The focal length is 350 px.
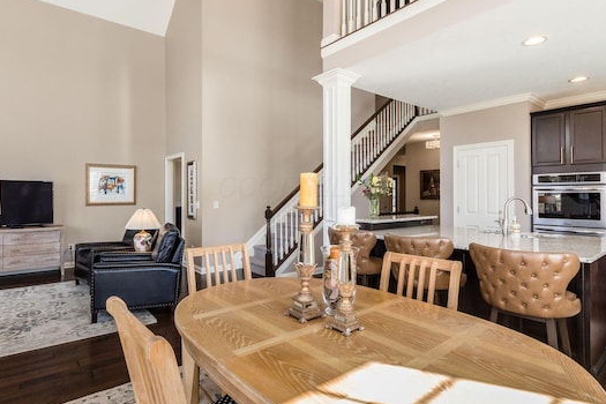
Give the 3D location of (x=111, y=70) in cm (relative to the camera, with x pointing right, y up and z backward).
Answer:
(-365, 250, -651)

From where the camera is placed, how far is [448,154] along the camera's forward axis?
5.74m

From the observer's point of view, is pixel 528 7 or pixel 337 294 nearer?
pixel 337 294

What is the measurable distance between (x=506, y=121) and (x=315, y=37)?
14.0 ft

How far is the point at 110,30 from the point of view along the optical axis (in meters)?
6.45

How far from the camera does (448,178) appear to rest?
5790 mm

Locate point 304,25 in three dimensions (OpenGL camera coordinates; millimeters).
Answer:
(16, 3681, -7240)

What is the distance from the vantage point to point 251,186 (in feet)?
21.1

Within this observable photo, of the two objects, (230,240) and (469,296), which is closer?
(469,296)

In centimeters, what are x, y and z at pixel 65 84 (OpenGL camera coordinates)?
(-423, 208, -606)

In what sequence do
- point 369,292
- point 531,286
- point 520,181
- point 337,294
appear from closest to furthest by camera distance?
point 337,294 < point 369,292 < point 531,286 < point 520,181

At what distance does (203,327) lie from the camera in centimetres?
144

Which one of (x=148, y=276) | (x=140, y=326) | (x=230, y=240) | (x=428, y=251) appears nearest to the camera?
(x=140, y=326)

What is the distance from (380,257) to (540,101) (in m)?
3.56

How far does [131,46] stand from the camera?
22.0 ft

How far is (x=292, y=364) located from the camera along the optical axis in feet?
3.73

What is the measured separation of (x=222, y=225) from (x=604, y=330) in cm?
491

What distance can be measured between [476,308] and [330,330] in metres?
2.24

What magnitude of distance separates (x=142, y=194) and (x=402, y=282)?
6268 millimetres

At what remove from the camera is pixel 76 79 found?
20.2 feet

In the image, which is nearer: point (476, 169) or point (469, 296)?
point (469, 296)

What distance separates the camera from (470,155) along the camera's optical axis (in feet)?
17.9

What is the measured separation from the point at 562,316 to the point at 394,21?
2687 mm
